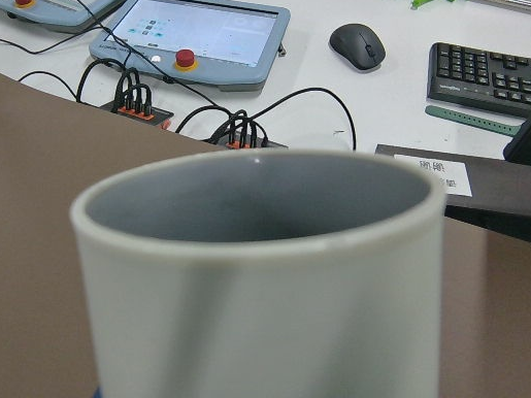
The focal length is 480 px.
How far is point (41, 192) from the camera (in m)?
0.479
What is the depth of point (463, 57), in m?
0.772
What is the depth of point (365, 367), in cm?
9.3
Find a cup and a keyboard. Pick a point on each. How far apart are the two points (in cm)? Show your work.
Cup: at (256, 275), depth: about 8.4 cm
Keyboard: at (488, 77), depth: about 73.7 cm
Gap across the image: about 42.2 cm
Depth gap = 73.7 - 8.4 = 65.3 cm
Total distance = sqrt(gap across the image^2 + depth gap^2) = sqrt(42.2^2 + 65.3^2) = 77.7 cm
